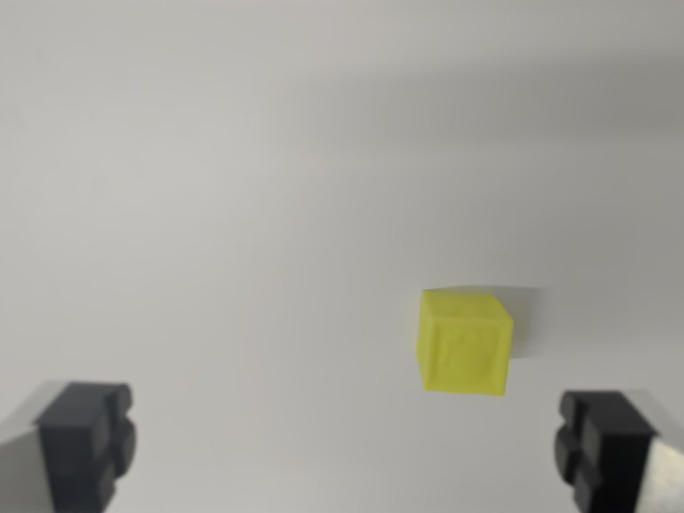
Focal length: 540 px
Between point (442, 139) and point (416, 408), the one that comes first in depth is point (442, 139).
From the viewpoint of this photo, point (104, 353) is 17 inches away.
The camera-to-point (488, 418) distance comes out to 17 inches.
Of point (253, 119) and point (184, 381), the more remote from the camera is point (184, 381).
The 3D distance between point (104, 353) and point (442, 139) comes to 12 inches.
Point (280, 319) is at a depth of 16 inches.
